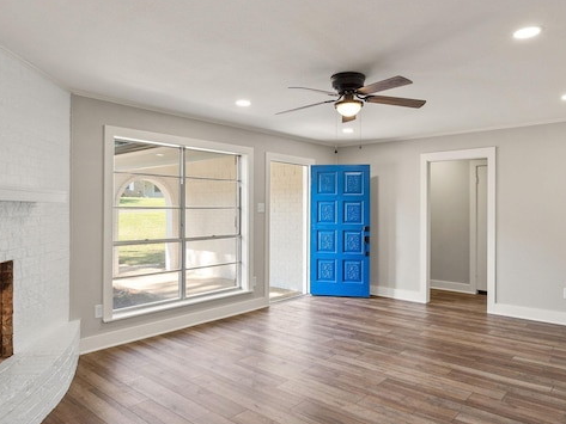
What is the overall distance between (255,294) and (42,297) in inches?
111

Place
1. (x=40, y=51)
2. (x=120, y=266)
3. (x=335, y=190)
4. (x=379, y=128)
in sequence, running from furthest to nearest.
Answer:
(x=335, y=190) → (x=379, y=128) → (x=120, y=266) → (x=40, y=51)

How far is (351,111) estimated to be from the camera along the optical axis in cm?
333

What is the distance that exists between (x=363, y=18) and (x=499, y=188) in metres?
3.98

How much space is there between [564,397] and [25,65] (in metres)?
4.82

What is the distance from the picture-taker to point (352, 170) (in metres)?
6.47

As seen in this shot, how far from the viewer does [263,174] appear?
5.72 m

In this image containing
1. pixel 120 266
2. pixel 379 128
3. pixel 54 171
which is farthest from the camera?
pixel 379 128

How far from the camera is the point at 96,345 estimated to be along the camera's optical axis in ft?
13.2

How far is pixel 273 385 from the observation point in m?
3.17

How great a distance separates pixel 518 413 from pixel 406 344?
147cm

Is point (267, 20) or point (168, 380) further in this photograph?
point (168, 380)

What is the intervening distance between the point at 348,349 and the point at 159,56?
3159 mm

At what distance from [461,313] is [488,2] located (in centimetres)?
437

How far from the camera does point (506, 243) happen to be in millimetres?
5296

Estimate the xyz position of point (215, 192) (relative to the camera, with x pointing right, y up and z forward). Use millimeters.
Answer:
(-1018, 294, 6095)

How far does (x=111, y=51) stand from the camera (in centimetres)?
291

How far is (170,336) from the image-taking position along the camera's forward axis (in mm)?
4413

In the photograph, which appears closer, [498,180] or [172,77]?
[172,77]

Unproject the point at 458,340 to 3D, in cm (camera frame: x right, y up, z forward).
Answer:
(189, -139, 426)

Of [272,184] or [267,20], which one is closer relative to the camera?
[267,20]

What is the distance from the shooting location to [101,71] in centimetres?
330

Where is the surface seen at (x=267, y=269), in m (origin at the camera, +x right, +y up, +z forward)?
(-0.22, -0.82, 5.75)
